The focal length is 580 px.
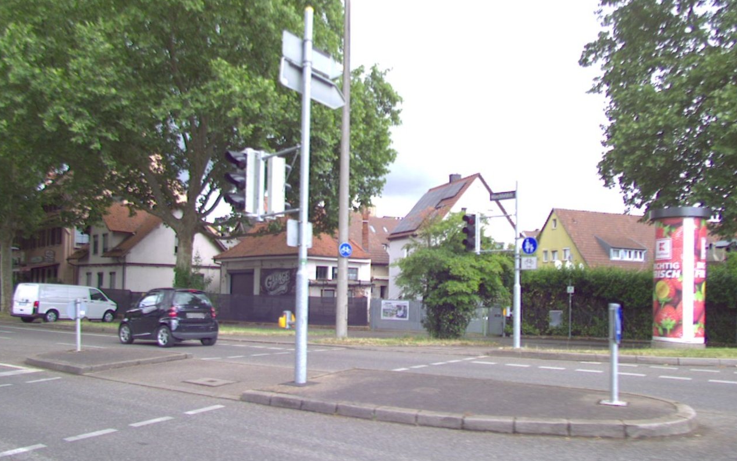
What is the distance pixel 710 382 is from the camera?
8957 millimetres

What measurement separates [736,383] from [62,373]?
1120 centimetres

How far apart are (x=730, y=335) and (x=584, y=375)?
22.9 m

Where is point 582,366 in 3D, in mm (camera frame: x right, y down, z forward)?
(4288, 2637, 11408)

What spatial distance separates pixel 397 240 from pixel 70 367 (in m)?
42.0

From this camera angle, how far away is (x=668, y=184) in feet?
67.6

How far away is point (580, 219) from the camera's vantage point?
189 ft

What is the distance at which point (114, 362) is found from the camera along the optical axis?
34.8 ft

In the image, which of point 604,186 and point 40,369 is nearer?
point 40,369

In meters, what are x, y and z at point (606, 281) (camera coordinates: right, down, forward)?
(11.49, 2.41, 27.75)

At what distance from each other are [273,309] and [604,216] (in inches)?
1602

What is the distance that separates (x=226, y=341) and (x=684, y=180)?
17.4 meters

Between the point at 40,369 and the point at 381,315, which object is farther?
the point at 381,315

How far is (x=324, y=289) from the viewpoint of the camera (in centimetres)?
3331

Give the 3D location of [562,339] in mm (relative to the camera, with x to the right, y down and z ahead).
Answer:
(9580, 5267, 28210)

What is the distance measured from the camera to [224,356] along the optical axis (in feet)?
42.7

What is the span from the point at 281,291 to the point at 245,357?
21.6 m

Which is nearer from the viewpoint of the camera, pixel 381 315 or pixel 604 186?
pixel 604 186

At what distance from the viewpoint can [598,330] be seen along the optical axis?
2840 centimetres

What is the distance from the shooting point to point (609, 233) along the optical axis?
56.9 metres

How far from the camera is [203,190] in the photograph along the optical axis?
84.8 ft

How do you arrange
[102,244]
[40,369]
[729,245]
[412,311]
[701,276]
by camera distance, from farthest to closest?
[102,244] → [412,311] → [729,245] → [701,276] → [40,369]

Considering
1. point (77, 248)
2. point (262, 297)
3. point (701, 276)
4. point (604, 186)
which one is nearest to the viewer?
point (701, 276)
